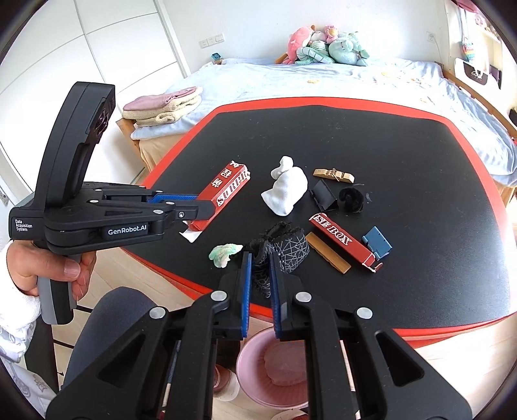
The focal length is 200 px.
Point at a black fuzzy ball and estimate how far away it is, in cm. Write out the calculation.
Location: (351, 198)
Opposite edges: (348, 213), (353, 186)
Apparent span = √((353 - 348)² + (213 - 186)²) = 27 px
True span ≈ 3.2 cm
Distance = focal length · true span / apparent span = 200 · 3.2 / 27 = 23.7 cm
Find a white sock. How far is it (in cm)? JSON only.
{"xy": [285, 186], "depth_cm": 23.2}
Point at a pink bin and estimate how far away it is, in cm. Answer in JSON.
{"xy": [274, 371], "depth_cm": 44.2}
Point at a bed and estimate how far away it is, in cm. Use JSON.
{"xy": [323, 80], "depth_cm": 75.2}
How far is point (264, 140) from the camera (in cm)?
37.0
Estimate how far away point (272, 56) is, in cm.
129.0
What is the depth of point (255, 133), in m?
0.394
